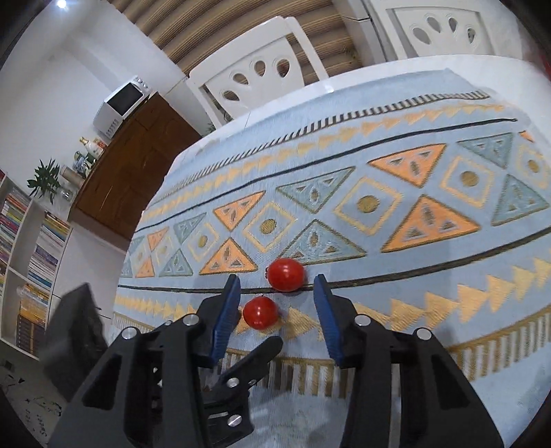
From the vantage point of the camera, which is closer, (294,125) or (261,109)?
(294,125)

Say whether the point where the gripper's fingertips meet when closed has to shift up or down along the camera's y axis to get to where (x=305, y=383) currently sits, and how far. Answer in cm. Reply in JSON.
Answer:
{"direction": "down", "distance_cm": 8.1}

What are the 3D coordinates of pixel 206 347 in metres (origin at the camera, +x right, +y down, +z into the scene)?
(-0.025, 0.043, 0.065)

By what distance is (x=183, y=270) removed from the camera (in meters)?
0.26

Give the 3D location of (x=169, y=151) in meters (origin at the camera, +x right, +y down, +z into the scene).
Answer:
(-0.804, -0.572, 1.396)

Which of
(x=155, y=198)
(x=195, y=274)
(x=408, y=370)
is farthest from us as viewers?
(x=155, y=198)

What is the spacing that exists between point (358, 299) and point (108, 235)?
143.9 cm

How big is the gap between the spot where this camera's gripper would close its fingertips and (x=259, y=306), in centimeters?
3.9

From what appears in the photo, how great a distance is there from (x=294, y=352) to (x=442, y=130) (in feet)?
0.82

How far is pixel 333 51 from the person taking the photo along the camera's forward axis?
43.09 inches

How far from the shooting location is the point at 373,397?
4.0cm

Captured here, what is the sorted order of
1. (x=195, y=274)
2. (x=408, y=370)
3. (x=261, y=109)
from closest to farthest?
(x=408, y=370)
(x=195, y=274)
(x=261, y=109)

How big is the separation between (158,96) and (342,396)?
6.407 ft

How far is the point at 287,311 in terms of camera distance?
0.17 m

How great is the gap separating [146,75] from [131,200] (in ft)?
3.87

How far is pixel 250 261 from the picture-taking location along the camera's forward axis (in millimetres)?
210

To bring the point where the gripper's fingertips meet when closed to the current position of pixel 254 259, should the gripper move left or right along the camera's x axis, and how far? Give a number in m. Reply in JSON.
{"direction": "left", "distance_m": 0.022}

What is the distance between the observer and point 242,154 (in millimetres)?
315

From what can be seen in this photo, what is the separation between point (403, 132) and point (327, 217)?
12.3 cm

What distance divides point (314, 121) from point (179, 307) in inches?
12.01

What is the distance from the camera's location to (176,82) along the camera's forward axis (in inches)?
53.63

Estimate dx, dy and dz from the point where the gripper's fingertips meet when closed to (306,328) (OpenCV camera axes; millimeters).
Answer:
(23, 42, 22)

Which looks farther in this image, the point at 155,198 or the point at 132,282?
the point at 155,198

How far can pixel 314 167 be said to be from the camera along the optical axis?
21.9 centimetres

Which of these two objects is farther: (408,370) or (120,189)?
(120,189)

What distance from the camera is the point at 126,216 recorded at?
41.77 inches

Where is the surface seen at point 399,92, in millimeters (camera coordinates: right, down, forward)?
(174, -189, 217)
